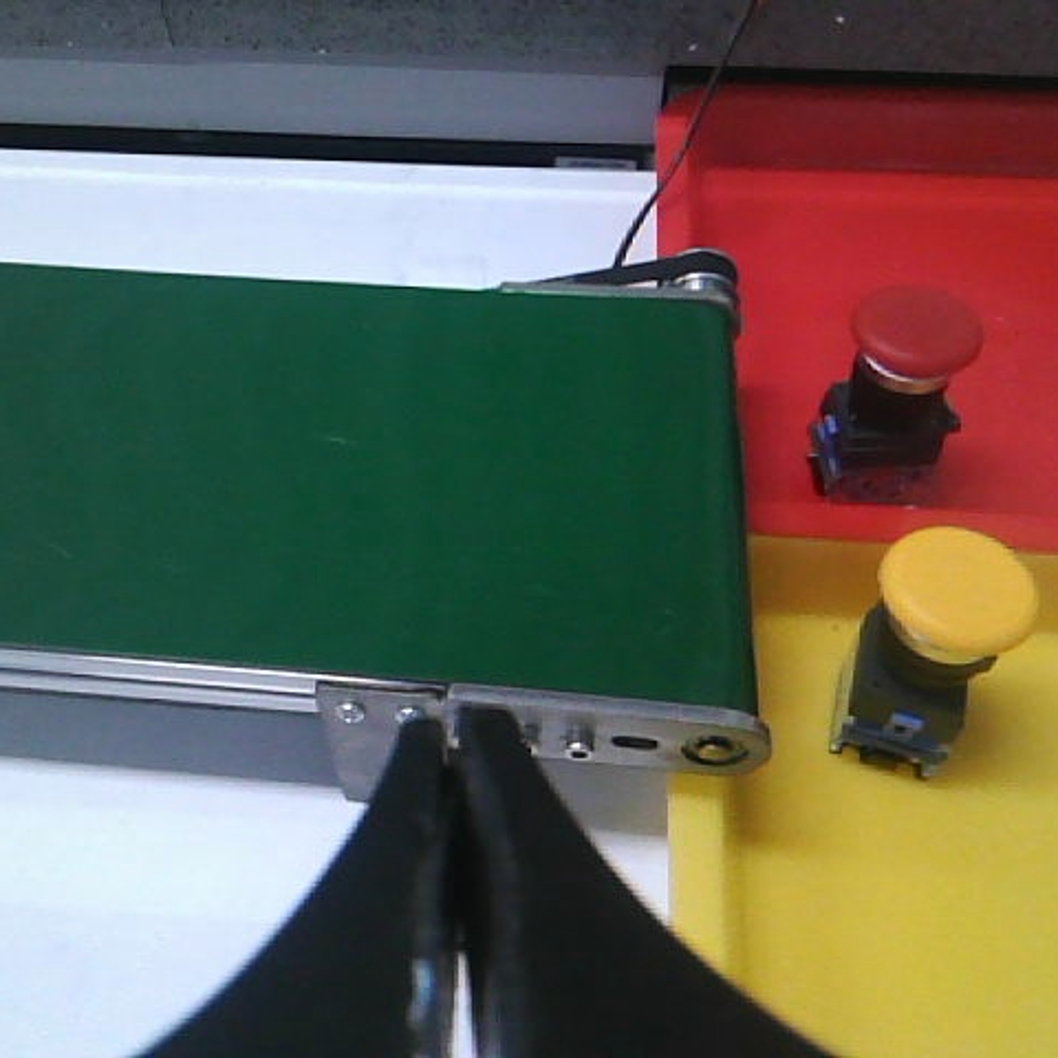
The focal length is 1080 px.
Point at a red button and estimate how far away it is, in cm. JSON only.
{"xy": [918, 331], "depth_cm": 33.2}
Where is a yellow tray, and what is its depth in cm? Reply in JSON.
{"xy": [962, 913], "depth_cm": 30.1}
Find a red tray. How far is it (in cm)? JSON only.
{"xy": [1010, 199], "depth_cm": 48.8}
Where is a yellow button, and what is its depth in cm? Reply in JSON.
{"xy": [955, 589], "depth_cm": 27.6}
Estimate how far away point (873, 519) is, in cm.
34.8
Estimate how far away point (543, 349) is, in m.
0.347
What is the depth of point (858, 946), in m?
0.297
